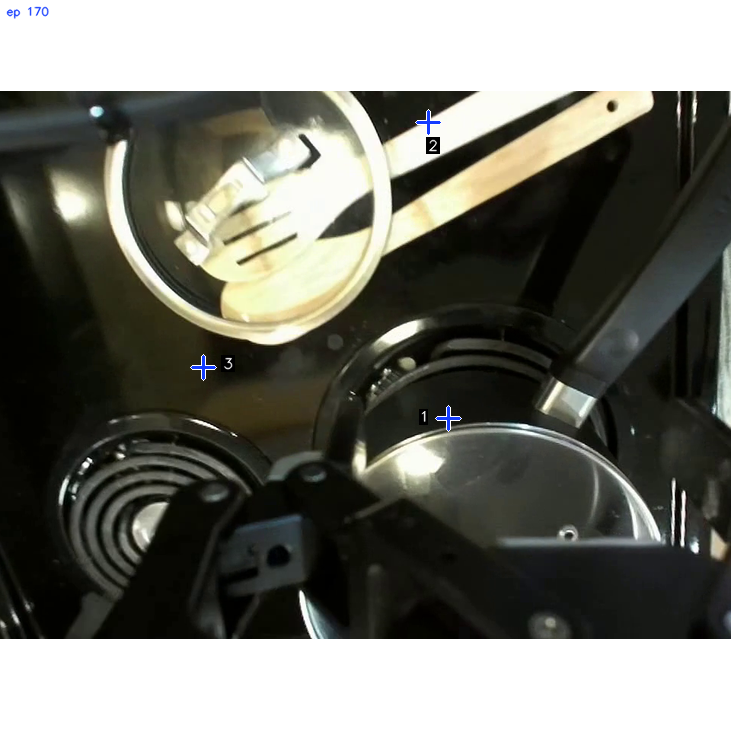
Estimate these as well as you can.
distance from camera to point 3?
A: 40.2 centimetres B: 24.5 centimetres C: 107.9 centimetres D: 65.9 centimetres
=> A
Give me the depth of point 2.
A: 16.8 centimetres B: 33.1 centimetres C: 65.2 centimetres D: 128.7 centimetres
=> B
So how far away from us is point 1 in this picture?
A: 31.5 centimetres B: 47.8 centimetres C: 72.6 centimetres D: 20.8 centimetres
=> A
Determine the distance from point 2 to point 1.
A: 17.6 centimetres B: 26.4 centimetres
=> A
